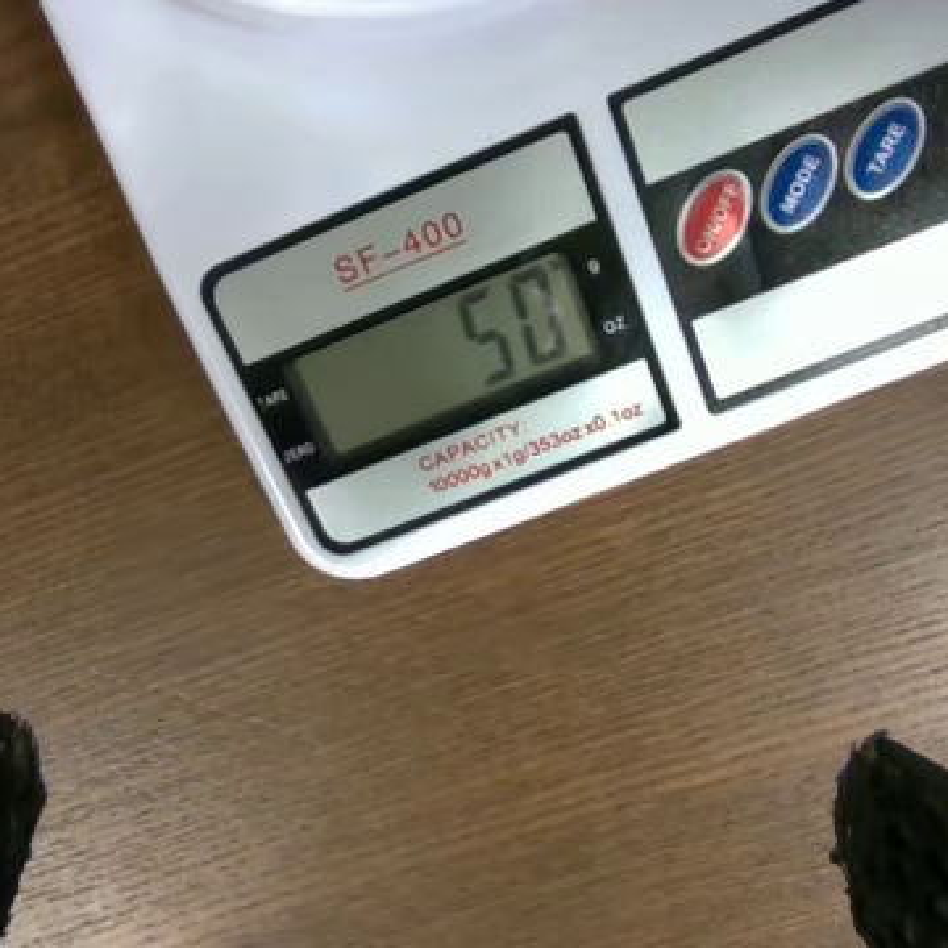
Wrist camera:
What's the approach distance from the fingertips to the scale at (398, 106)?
8.0 centimetres
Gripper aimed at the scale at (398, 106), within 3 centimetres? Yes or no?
No
